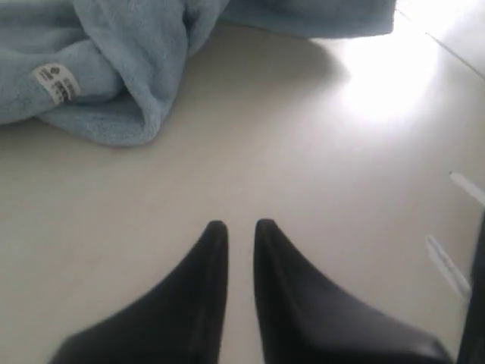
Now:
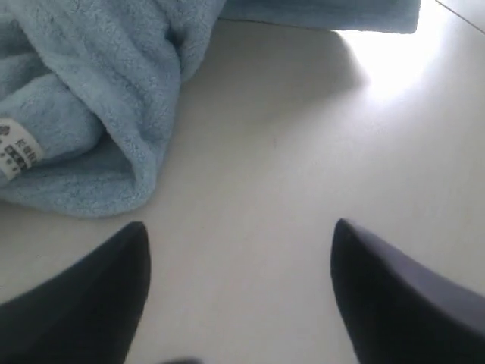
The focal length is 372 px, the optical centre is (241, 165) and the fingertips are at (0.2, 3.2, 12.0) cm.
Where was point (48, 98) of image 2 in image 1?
[86, 55]
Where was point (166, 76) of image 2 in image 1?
[175, 49]
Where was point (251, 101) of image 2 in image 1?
[244, 86]
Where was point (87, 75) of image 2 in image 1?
[114, 43]
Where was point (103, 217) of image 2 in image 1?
[118, 146]
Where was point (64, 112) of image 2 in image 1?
[96, 66]
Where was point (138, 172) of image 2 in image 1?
[146, 116]
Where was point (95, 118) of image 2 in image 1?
[118, 75]
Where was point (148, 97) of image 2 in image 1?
[159, 64]
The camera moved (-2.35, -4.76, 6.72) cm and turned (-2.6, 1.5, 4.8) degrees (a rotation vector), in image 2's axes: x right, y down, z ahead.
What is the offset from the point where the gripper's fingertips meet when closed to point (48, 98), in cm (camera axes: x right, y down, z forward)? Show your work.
In image 1: (86, 55)
Lens distortion: small
Without the rotation = (86, 55) rotated by (2.6, -1.5, -4.8) degrees = (63, 49)
Shift in y = 49 - 98 = -49 px
Pixels from centre = 49 - 165 = -116 px
Depth = (focal length · move down - pixels from centre · move ahead) / shift = (372 · (-4.76) - (-116) · 6.72) / (-49) = (-1770.72 - (-779.52)) / (-49) = -991.2 / (-49) = 20.2 cm
Right of the camera ≈ -10.3 cm
Down from the camera ≈ -3.6 cm
Offset = (right, down, depth) - fingertips = (-10.3, -3.6, 20.2) - (0.2, 3.2, 12.0) = (-10.5, -6.8, 8.2) cm
If I closed now, would that point be between the fingertips? no
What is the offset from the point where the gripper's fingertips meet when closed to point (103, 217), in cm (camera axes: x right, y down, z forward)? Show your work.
In image 1: (118, 146)
Lens distortion: small
Without the rotation = (118, 146) rotated by (2.6, -1.5, -4.8) degrees = (105, 140)
Shift in y = 140 - 217 = -77 px
Pixels from centre = 140 - 165 = -25 px
Depth = (focal length · move down - pixels from centre · move ahead) / shift = (372 · (-4.76) - (-25) · 6.72) / (-77) = (-1770.72 - (-168)) / (-77) = -1602.72 / (-77) = 20.8 cm
Right of the camera = (x - centre x) · depth / focal length = (103 - 241) · 20.8 / 372 = -7.7 cm
Down from the camera = (y - centre y) · depth / focal length = (217 - 165) · 20.8 / 372 = 2.9 cm
Offset = (right, down, depth) - fingertips = (-7.7, 2.9, 20.8) - (0.2, 3.2, 12.0) = (-7.9, -0.3, 8.8) cm
If I closed now, would that point be between the fingertips? no
